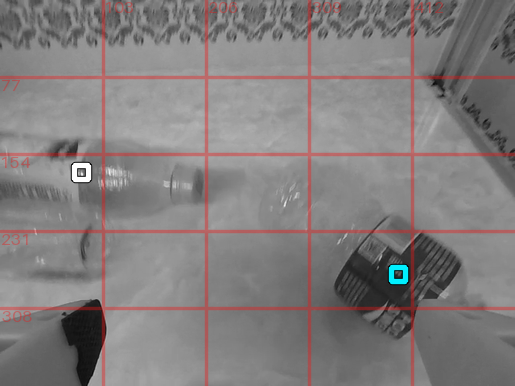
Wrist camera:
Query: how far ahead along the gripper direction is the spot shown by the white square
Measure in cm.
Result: 14.1 cm.
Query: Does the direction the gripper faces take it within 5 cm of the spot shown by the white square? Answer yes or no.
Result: No.
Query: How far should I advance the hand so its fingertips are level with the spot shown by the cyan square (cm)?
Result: 6.4 cm.
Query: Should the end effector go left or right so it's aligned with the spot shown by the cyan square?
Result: Right.
